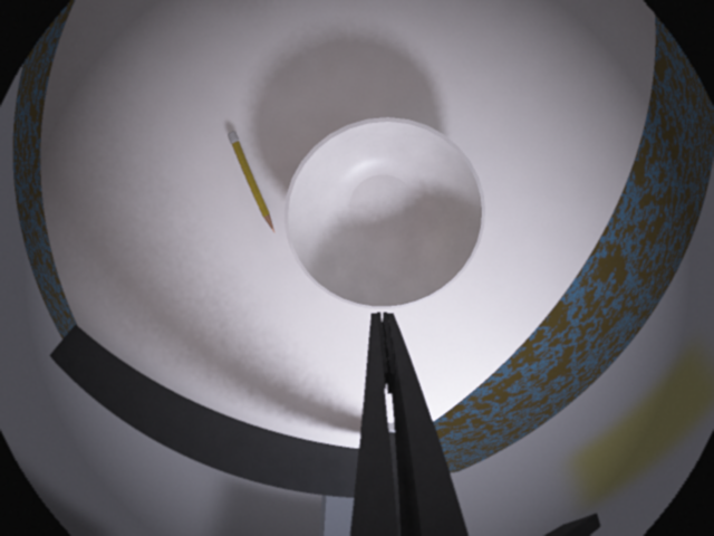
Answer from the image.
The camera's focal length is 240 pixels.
Is the pencil at 250,178 left or right of the gripper, and by how much? Estimate: 11.0 centimeters to the left.
How far to the side of the end effector does the spot at pixel 604,182 lie? It comes to 31.4 centimeters to the right.
Up-down offset from the TCP line to the spot at pixel 604,182, per the wrist camera? That's 8.5 centimeters up, gripper frame.
Which is closer to the gripper's jaws: the bowl at 384,213, or the spot at pixel 449,60? Closer one's the bowl at 384,213.
Hey, is the spot at pixel 438,92 within 10 centimeters of your fingertips right now? No
